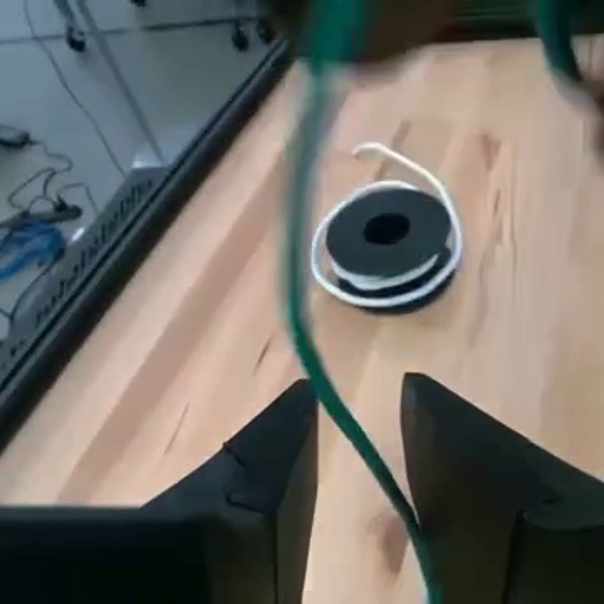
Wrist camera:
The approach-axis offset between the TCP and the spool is 8.1 inches.
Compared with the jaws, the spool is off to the right.
